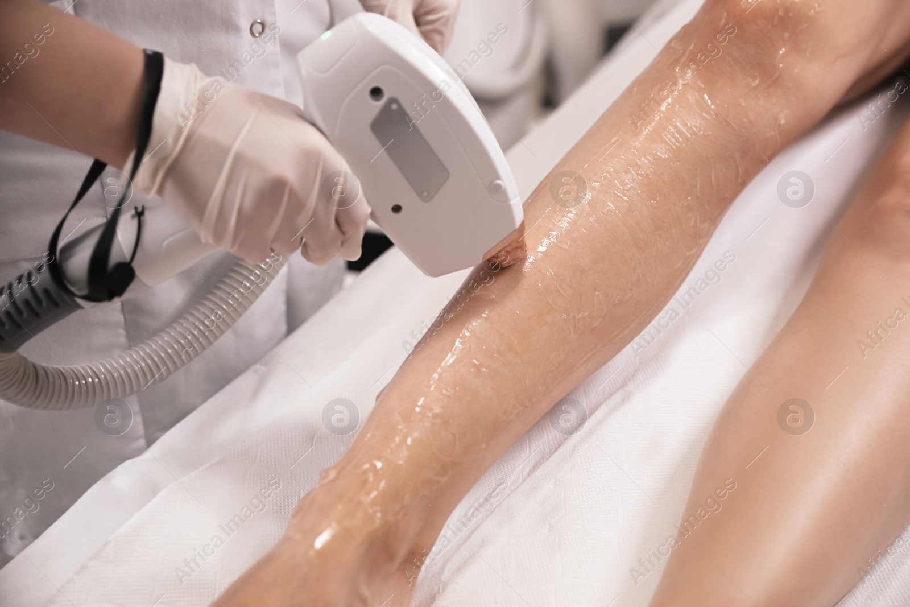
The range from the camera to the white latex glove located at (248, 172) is 455 millimeters.
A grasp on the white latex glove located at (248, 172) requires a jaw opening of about 89 millimeters.
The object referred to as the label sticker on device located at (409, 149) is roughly 54 millimeters long.
